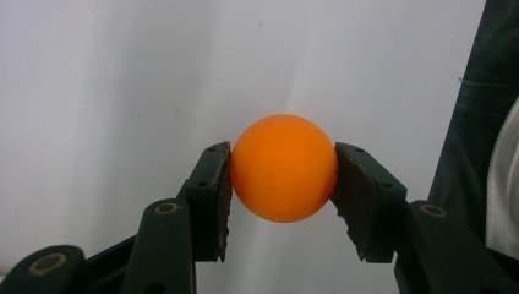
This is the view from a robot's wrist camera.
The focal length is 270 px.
**What's the actual width across the orange ball at <283, 157>?**
0.034 meters.

**Find the distance between the orange ball at <283, 157> and the camera.**
0.076 meters.

